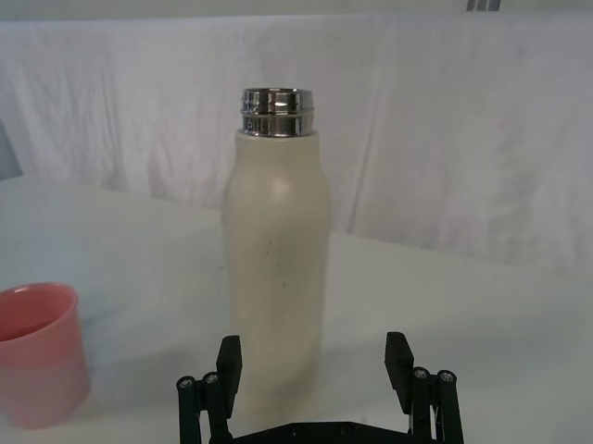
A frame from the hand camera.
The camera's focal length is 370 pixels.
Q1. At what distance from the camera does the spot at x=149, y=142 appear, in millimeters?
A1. ~724mm

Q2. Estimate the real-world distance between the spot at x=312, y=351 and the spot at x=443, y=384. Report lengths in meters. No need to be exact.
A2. ~0.11m

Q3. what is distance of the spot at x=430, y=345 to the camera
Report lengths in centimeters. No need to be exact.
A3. ~34cm

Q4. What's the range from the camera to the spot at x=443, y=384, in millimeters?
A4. ~146mm

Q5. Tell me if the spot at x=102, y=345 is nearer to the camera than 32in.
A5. yep

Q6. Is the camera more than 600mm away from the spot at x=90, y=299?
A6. nope

